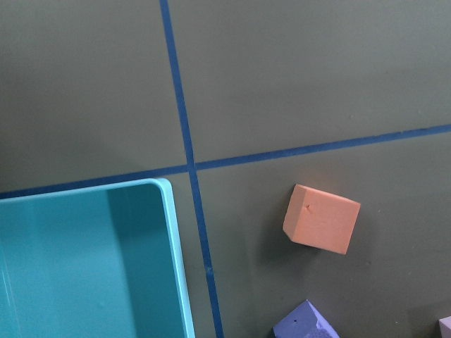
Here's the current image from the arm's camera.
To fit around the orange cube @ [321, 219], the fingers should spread 7.9 centimeters.
